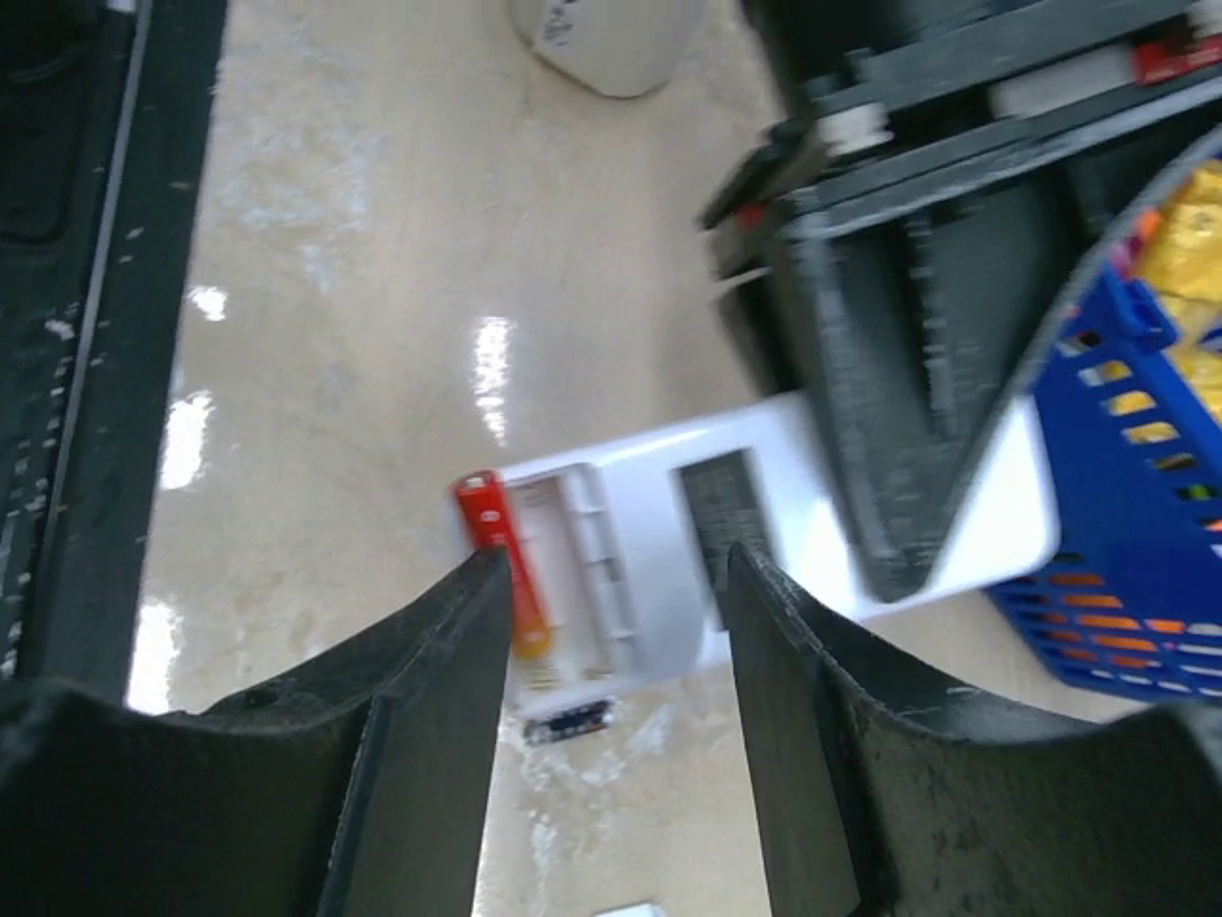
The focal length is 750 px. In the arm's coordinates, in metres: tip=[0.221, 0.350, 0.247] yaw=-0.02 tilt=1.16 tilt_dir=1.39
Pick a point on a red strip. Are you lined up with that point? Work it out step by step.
Red strip: at (505, 530)
Where the gripper would land if lowered straight down: (598, 568)
Offset right in the image ≈ -0.021 m
Offset up in the image ≈ 0.006 m
Image right, in the arm's axes = (cos(yaw), sin(yaw)) = (cos(-0.02), sin(-0.02)) = (1.000, -0.020)
Image up, in the arm's axes = (-sin(yaw), cos(yaw)) = (0.020, 1.000)
Move = offset right × image right + offset up × image up = -0.021 × (1.000, -0.020) + 0.006 × (0.020, 1.000) = (-0.021, 0.006) m
Target = tip + move = (0.221, 0.350) + (-0.021, 0.006) = (0.200, 0.356) m
Distance to move = √((-0.021)² + 0.006²) = 0.022 m
Lined up (within 0.02 m)? 0.022 ≥ 0.02, so no
